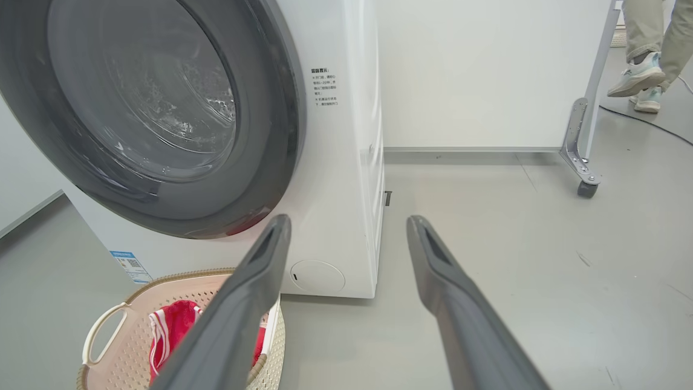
Q1. depth check: point (89, 386) beyond point (451, 65)? Return a boolean.
A1. False

Q2. depth check: point (346, 255) beyond point (9, 176)? Return a boolean.
A2. False

Q3. depth check: point (374, 309) beyond point (237, 208)? Return a boolean.
A3. True

Q4. Can you tell how far point (175, 292) is from the camera? Give it in centimeters. No need to be exact.
A4. 53cm.

